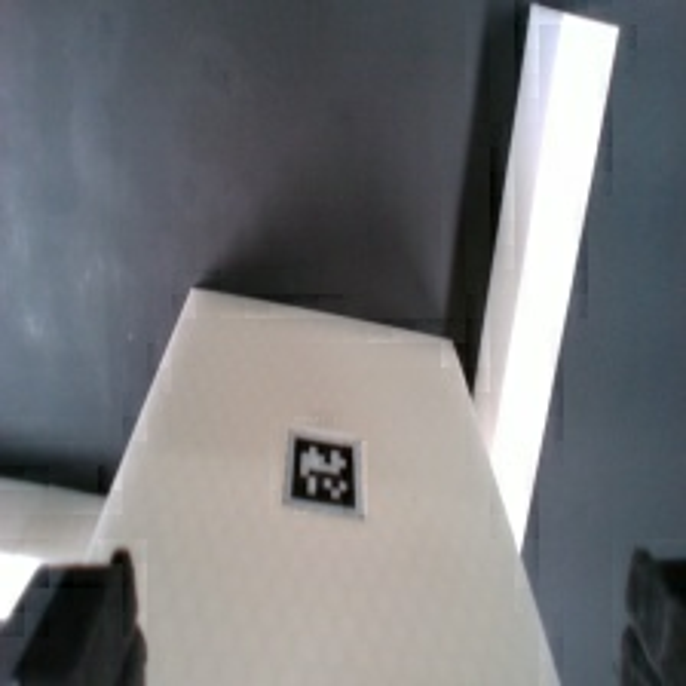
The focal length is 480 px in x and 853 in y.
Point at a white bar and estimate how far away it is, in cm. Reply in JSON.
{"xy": [568, 59], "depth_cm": 17.2}
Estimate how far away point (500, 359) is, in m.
0.204
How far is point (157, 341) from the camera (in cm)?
22.2
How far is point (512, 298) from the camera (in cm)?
19.6
